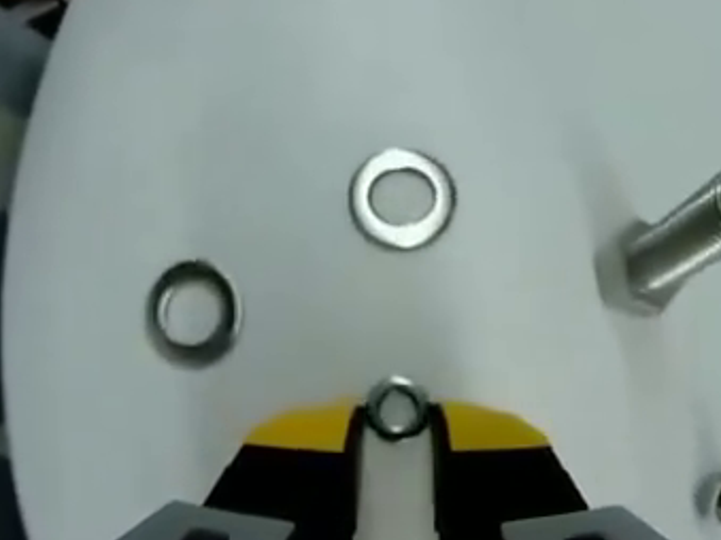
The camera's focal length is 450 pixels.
Input: How wide is the small washer at (396, 160), for grasping purposes?
Output: In reality, the small washer at (396, 160) is 3.6 centimeters wide.
Input: Give me the depth of the small washer at (396, 160).
Output: The small washer at (396, 160) has a depth from the camera of 15.9 centimeters.
